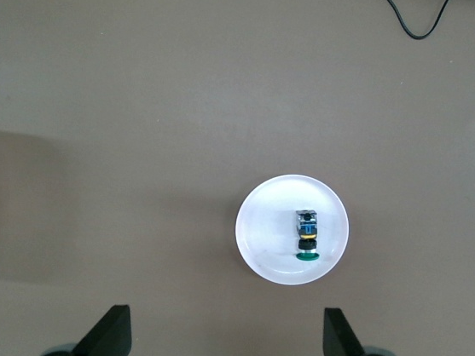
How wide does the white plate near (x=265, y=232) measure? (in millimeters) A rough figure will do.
About 185 mm, judging by the image.

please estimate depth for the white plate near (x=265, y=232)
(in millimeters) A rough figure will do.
The depth is 554 mm.

